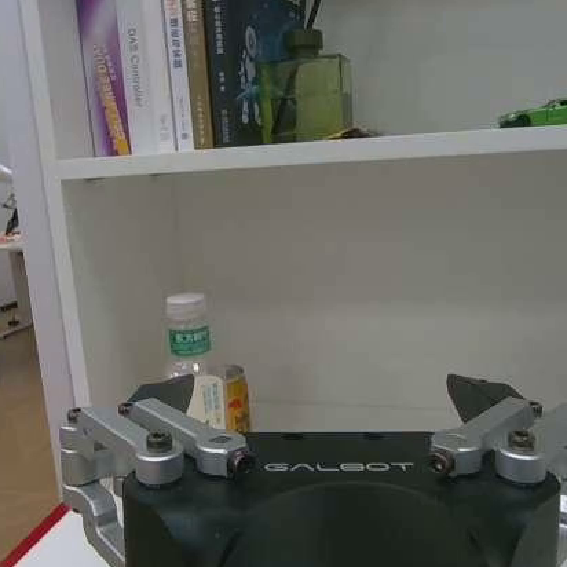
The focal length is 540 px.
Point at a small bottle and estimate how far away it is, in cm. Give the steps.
Pixel: (306, 91)
Opposite edges: (259, 87), (350, 81)
Size in pixels = √((350 - 259)² + (87 - 81)²) = 91 px
True size ≈ 9.5 cm
Distance from the camera = focal length × true size / size in pixels = 540 × 9.5 / 91 = 56.4 cm
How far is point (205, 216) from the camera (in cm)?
74.2
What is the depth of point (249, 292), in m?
0.747
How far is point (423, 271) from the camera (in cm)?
68.6
